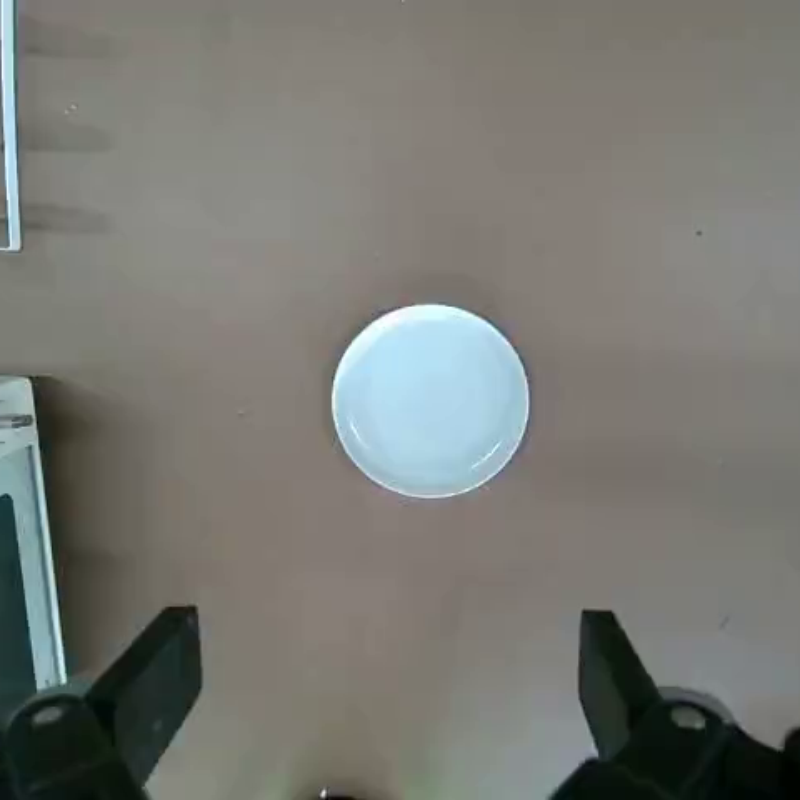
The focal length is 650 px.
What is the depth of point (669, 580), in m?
0.667
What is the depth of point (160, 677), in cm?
12.1
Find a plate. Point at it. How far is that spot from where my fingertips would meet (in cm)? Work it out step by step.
Where the fingertips would meet: at (393, 619), depth ~ 15.6 cm
Plate: at (429, 400), depth ~ 62.0 cm
Ahead = object depth - fingertip depth = 62.0 - 15.6 = 46.4 cm
Right of the fingertips ~ 0.9 cm
Down from the fingertips ~ -5.9 cm
Distance = sqrt(ahead**2 + right**2 + down**2) = sqrt(46.4**2 + 0.9**2 + (-5.9)**2) = 46.8 cm
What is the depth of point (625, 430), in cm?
63.5
